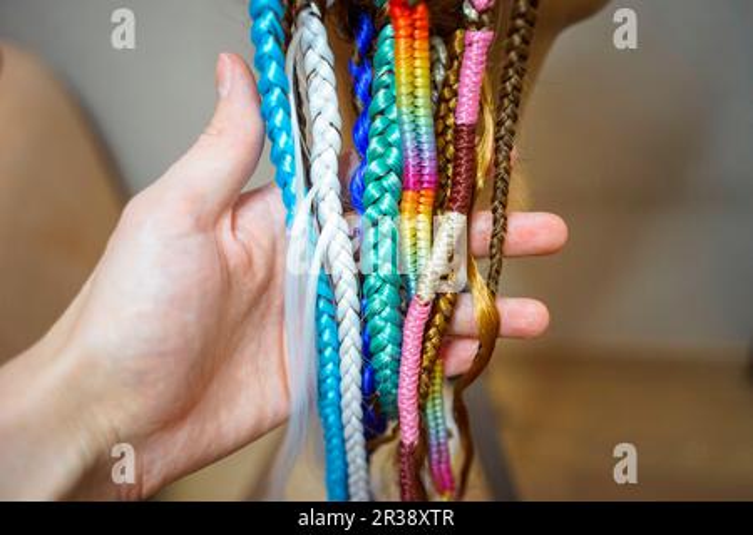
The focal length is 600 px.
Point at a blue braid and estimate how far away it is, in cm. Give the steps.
Position in the image: (358, 184)
Endpoints: (358, 10), (368, 438)
Apparent size = sqrt((368 - 358)^2 + (438 - 10)^2) = 428 px
Actual size ≈ 16.7 cm
Depth = focal length * actual size / apparent size = 600 * 16.7 / 428 = 23.4 cm
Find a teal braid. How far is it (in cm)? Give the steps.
Position in the image: (384, 224)
Endpoints: (384, 27), (387, 415)
Apparent size = sqrt((387 - 384)^2 + (415 - 27)^2) = 388 px
Actual size ≈ 14.8 cm
Depth = focal length * actual size / apparent size = 600 * 14.8 / 388 = 22.9 cm
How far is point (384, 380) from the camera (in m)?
0.246
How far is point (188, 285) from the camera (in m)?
0.235
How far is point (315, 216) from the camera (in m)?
0.229
